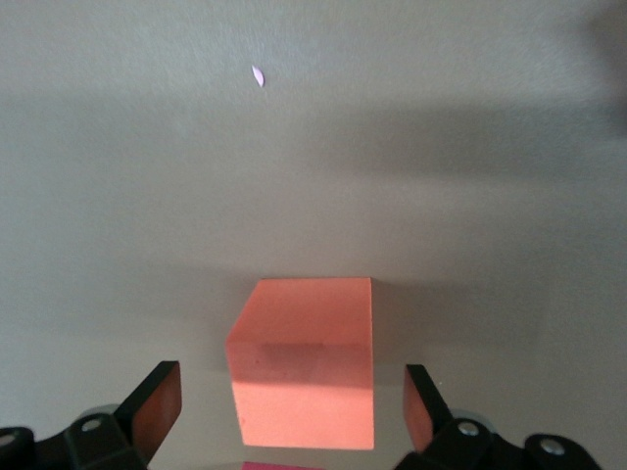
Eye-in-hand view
Q1. up/down in my cam frame to face the orange block near (299,342)
A1. up

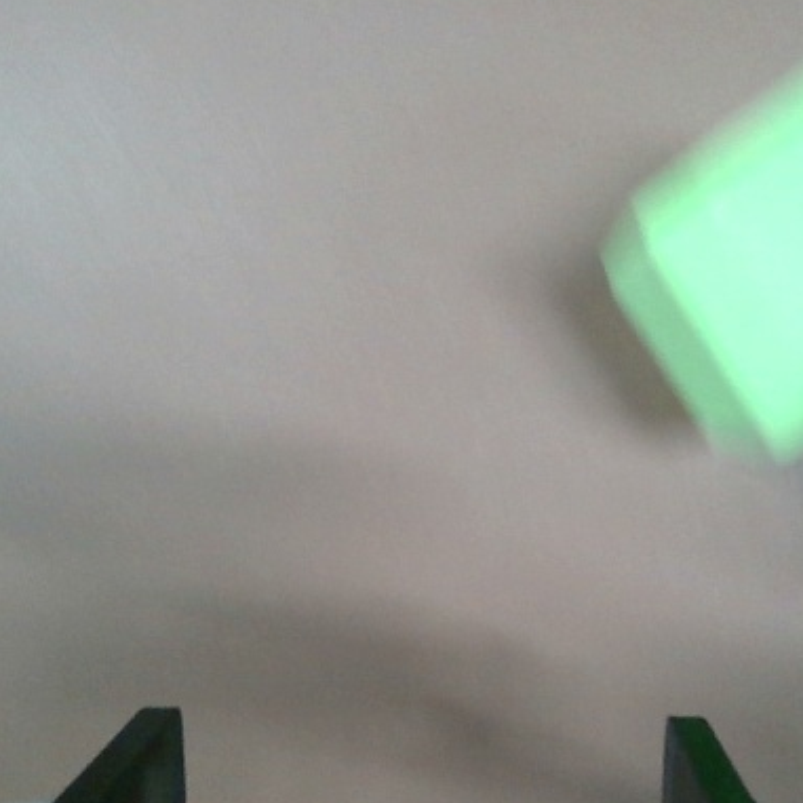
Q2. up/down in my cam frame to face the green block
A2. up

